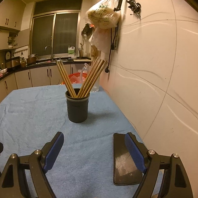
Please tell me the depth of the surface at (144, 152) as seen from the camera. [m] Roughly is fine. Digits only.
0.07

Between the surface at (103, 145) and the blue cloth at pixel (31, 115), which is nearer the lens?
surface at (103, 145)

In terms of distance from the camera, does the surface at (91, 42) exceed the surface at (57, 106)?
Yes.

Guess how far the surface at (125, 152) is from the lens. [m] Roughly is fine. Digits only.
0.22

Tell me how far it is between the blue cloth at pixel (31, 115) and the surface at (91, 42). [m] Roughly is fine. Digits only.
0.72

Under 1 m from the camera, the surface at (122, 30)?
Yes.

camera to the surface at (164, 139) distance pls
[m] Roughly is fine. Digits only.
0.27

